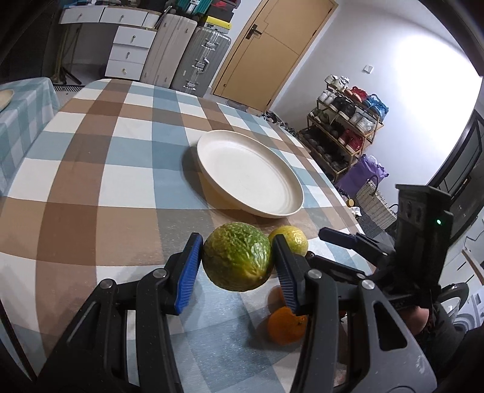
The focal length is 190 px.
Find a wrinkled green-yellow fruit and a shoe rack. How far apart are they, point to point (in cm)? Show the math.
Wrinkled green-yellow fruit: at (237, 260), depth: about 9.8 cm
Shoe rack: at (345, 121), depth: about 140.9 cm
Difference across the image: about 118.6 cm
Depth difference = 140.9 - 9.8 = 131.1 cm
Total distance = sqrt(difference across the image^2 + depth difference^2) = sqrt(118.6^2 + 131.1^2) = 176.8 cm
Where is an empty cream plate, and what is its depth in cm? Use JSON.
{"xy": [211, 142], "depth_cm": 31.1}
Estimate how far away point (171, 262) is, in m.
0.091
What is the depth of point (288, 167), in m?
0.361
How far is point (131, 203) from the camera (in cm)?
17.6
